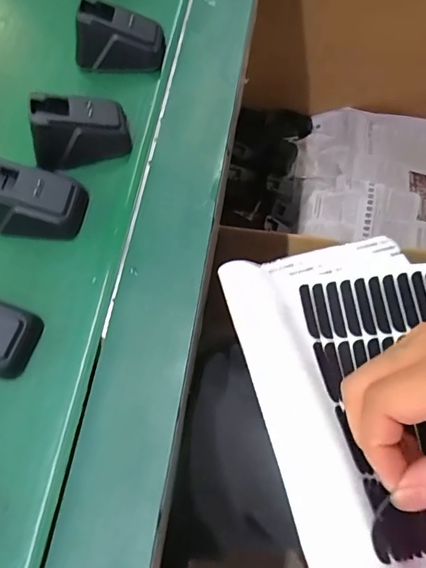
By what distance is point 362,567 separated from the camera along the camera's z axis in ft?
0.68

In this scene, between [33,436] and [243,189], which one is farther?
[243,189]

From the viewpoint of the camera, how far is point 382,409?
202mm

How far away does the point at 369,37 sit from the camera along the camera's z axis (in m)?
0.75

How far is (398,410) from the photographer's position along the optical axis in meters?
0.20

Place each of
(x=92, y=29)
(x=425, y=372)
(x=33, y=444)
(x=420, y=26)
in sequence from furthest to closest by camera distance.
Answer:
(x=420, y=26) > (x=92, y=29) > (x=33, y=444) > (x=425, y=372)

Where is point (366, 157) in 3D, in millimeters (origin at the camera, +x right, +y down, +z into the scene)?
(294, -244, 851)

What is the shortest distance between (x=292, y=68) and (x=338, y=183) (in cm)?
25.0

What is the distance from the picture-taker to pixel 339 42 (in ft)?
2.54

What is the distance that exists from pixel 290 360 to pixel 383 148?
72.1 cm

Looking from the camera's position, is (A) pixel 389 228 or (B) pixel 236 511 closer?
(B) pixel 236 511

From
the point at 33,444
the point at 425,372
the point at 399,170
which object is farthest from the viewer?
the point at 399,170

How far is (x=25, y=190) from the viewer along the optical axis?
0.28m

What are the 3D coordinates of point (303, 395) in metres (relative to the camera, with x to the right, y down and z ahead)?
(0.050, 0.061, 0.252)

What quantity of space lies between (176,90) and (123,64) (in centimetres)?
5.0

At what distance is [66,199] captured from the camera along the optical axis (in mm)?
290

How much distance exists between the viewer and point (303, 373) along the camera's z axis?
260 millimetres

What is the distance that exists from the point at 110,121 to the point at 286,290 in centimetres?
16.9

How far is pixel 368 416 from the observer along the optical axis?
206 mm

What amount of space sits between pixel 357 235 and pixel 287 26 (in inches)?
15.10

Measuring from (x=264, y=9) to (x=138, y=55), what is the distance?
50.4 centimetres

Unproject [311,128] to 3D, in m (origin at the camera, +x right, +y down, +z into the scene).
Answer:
(0.201, -0.319, 0.904)

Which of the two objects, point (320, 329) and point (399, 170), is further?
point (399, 170)
